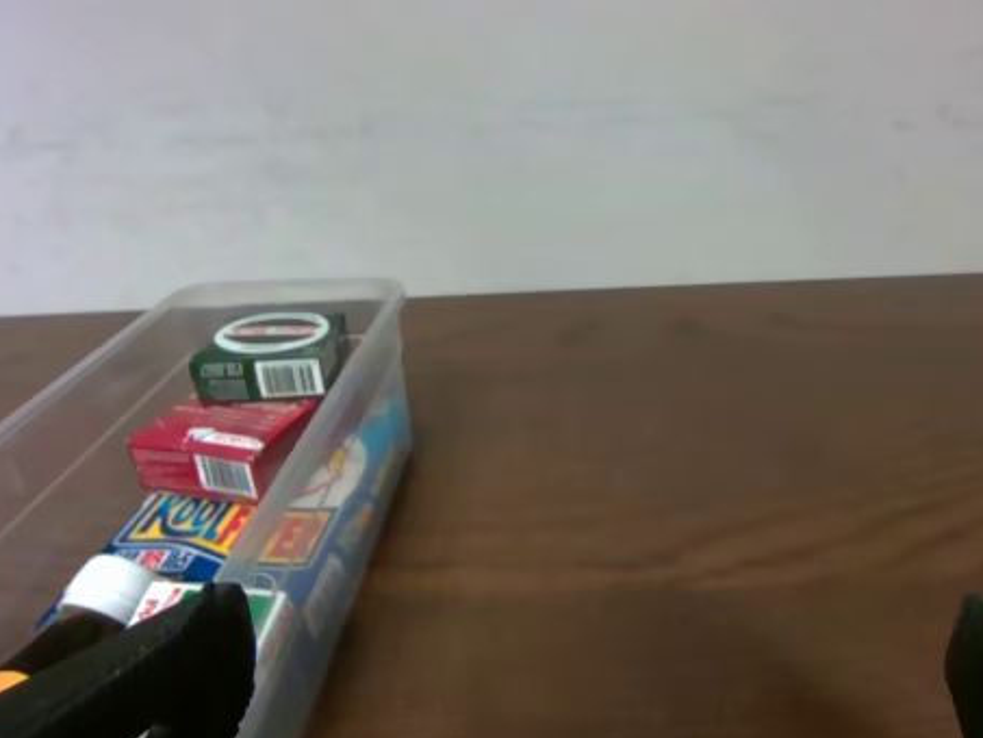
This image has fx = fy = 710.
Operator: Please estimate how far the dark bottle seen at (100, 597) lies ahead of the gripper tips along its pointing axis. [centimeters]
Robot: 12 centimeters
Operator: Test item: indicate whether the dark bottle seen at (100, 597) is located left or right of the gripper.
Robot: Left
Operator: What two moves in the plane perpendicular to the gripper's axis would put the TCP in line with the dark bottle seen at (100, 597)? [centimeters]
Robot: Left 18 centimeters, down 10 centimeters
